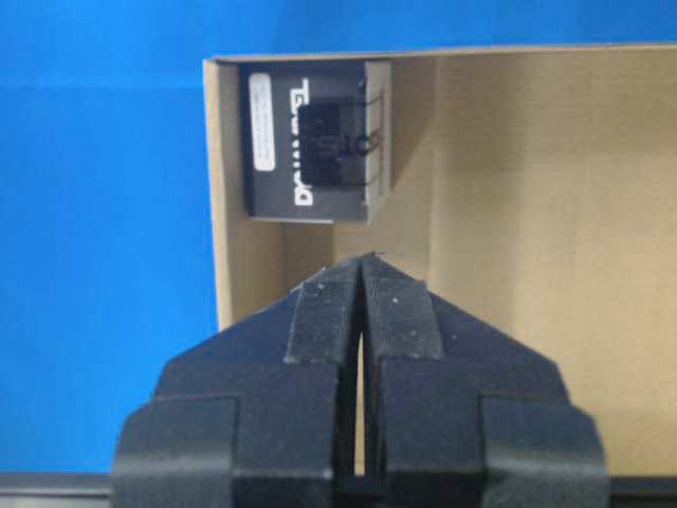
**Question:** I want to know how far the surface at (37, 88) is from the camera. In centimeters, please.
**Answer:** 32.8

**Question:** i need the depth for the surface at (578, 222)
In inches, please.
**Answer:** 11.4

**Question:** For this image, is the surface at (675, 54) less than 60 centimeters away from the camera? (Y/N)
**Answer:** Y

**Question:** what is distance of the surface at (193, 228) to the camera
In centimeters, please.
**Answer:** 33.1

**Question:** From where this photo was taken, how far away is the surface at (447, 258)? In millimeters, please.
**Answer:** 307

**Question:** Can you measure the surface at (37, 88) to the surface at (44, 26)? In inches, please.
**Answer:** 1.1

